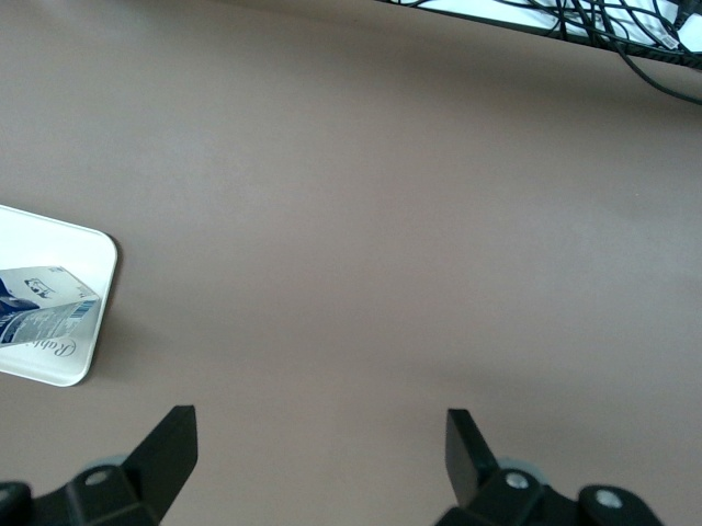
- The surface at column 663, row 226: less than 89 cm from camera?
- yes
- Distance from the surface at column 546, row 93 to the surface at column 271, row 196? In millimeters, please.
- roughly 406 mm
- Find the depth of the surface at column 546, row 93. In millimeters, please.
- roughly 582 mm
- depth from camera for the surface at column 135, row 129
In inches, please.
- roughly 22.8 in
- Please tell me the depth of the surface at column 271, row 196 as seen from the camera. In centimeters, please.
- roughly 58.3 cm
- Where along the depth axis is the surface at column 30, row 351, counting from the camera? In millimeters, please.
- roughly 576 mm
